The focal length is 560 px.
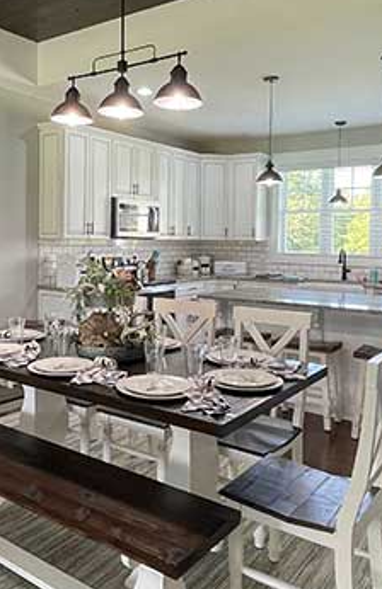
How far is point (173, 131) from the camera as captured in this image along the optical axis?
24.1ft

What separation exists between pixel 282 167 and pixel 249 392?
224 inches

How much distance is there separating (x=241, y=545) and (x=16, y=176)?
3.96m

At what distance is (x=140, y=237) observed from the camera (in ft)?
20.7

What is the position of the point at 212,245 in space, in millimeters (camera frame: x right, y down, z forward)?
(288, -740, 8098)

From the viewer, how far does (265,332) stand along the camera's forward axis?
4.91 meters

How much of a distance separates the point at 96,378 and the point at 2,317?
299 cm

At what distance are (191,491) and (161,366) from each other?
1.95ft

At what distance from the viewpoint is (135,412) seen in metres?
2.17

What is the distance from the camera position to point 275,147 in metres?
7.57

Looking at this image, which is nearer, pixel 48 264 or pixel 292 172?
pixel 48 264

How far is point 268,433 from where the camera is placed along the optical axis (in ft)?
9.23

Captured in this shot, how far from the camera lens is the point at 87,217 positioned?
18.1 ft

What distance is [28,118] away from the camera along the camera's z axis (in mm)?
5076

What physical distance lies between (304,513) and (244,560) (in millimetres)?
713

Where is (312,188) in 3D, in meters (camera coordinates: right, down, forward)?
(1.60, -1.45, 7.46)

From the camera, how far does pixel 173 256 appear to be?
24.9 ft

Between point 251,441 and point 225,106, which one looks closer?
point 251,441

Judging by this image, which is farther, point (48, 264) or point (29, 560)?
point (48, 264)

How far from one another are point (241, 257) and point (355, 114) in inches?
99.5

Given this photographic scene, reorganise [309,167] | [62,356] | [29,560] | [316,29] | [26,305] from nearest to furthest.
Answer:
1. [29,560]
2. [62,356]
3. [316,29]
4. [26,305]
5. [309,167]

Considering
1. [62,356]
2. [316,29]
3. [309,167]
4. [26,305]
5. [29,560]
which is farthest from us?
[309,167]

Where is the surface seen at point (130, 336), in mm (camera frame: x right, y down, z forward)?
(-312, 198, 2813)
